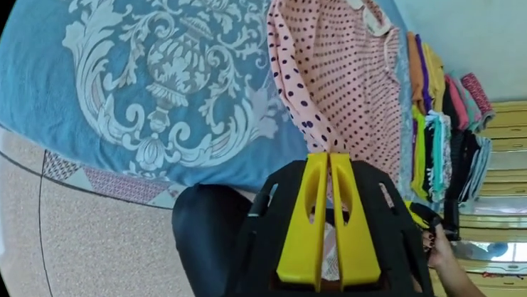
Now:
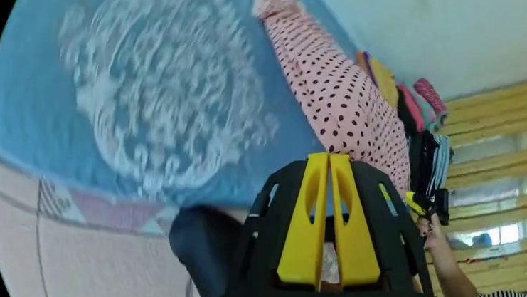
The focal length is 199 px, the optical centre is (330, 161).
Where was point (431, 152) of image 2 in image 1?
[471, 154]
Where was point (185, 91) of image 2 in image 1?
[212, 36]
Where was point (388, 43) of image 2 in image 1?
[441, 30]
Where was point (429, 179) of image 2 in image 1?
[465, 182]
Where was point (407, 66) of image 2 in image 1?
[456, 58]
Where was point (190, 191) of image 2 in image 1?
[204, 171]
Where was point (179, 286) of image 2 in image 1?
hidden
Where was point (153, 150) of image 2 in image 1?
[155, 110]
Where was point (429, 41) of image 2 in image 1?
[483, 35]
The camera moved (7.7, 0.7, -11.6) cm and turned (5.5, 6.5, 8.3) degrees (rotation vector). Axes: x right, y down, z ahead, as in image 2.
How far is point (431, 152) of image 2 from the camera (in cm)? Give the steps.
In image 1: (471, 154)
Lens distortion: too large to triangulate
Depth by eye ~ 172.4 cm
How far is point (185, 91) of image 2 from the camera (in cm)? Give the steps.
In image 1: (212, 36)
Lens distortion: too large to triangulate
Depth by eye ~ 36.7 cm
